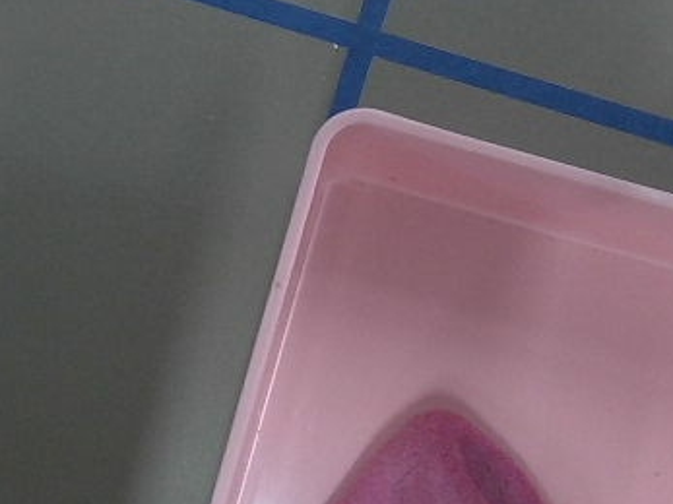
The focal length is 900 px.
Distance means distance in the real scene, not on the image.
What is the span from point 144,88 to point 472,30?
0.132 m

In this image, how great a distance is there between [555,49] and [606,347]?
0.120 meters

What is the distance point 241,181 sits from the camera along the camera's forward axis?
1.152 feet

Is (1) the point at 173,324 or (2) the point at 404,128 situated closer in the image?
(2) the point at 404,128

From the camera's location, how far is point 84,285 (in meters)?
0.348

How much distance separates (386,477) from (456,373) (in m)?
0.049

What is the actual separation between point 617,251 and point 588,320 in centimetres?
3.0

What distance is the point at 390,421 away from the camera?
35.6 centimetres

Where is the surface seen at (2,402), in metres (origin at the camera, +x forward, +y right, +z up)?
(0.347, -0.129, -0.058)

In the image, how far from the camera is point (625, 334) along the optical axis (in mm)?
360

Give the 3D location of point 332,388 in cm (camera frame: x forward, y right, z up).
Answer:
(35.3, -0.2, -5.3)

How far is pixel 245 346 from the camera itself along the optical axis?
35.3 centimetres

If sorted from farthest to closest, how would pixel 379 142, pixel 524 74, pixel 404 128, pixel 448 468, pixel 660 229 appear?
pixel 524 74
pixel 448 468
pixel 660 229
pixel 379 142
pixel 404 128

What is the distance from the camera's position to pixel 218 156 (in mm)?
350

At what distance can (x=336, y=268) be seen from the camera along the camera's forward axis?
13.83 inches

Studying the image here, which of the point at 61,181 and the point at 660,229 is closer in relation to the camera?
the point at 660,229

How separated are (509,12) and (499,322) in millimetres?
124

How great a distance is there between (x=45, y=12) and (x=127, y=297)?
11.7 cm

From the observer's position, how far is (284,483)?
35.3 cm

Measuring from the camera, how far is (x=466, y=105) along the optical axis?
35.7 centimetres

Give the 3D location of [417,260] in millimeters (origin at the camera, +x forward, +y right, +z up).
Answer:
(354, 32, -3)

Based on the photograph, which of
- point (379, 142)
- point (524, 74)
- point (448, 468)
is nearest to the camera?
point (379, 142)
